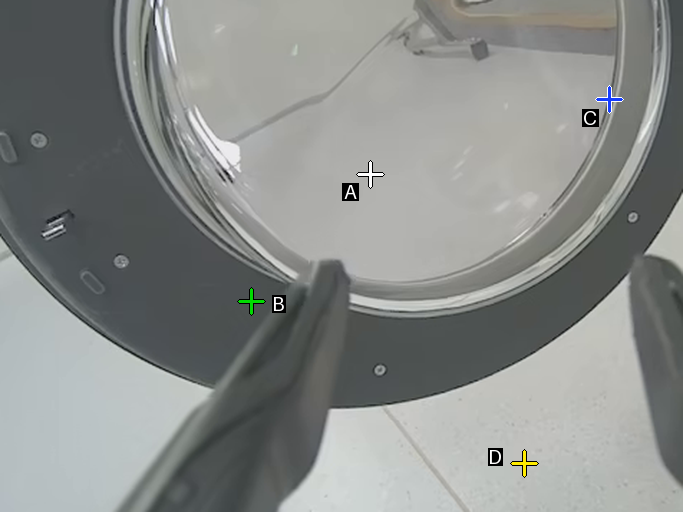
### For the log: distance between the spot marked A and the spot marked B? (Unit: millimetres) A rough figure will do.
around 111 mm

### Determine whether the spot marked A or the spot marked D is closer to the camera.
the spot marked A

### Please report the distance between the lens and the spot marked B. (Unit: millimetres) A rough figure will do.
around 471 mm

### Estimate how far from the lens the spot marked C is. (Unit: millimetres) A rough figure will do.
around 465 mm

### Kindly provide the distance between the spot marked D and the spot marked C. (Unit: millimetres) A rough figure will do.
around 485 mm

